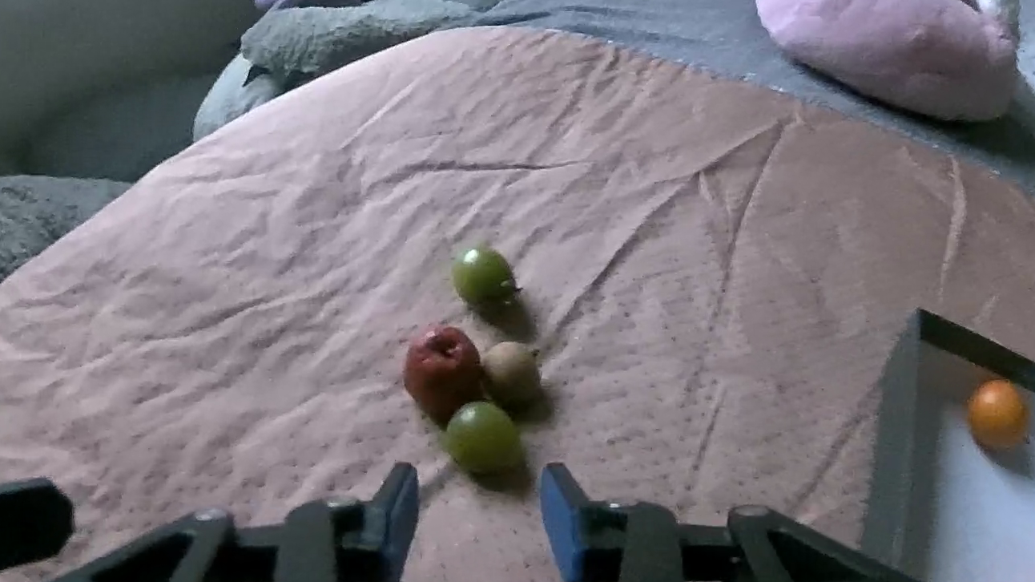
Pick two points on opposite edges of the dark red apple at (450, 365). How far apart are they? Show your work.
Physical size ~ 3.3 cm
Endpoints: (410, 394), (476, 348)
Apparent size = sqrt((476 - 410)**2 + (394 - 348)**2) = 80 px
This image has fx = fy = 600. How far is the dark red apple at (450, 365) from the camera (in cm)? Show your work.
Distance from the camera = focal length * physical size / apparent size = 600 * 3.3 / 80 = 24.8 cm
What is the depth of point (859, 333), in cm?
26.7
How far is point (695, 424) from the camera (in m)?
0.240
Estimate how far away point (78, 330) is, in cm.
27.7
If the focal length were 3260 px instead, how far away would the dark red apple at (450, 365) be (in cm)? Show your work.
Distance from the camera = focal length * physical size / apparent size = 3260 * 3.3 / 80 = 134.5 cm
